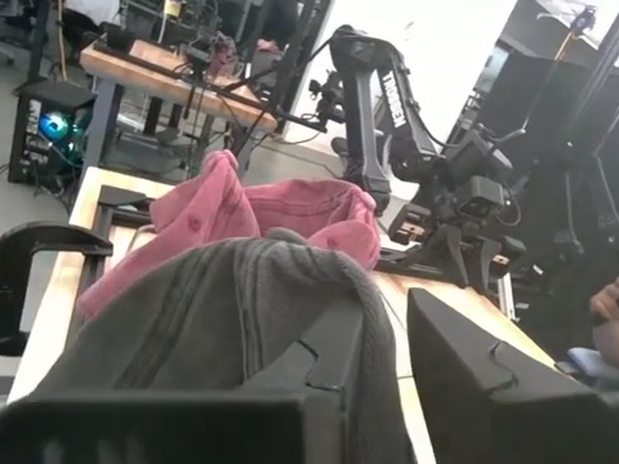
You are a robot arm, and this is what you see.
> For this photo, is the point at <341, 369> or the point at <426, 313> closer to the camera?
point at <341, 369>
> Next, the distance between the point at <497, 84> and the point at <218, 195>. Answer in metres. Digits only.
3.35
> Is the point at <610, 99> located more distant from the camera compared to the point at <419, 31>? True or false?
false
> Which is closest to the camera between the point at <34, 111> and the point at <218, 195>?
point at <218, 195>
> Depth reading at the point at <497, 84> (metres)? Digits only.
3.06
> Estimate the true distance between the point at <419, 31> and the point at <341, 369>. Answer in metres. Digits only.
4.63
> I'd like to know the distance between the point at <34, 111> and the point at <610, 99>. Answer in metres. Digits only.
3.01
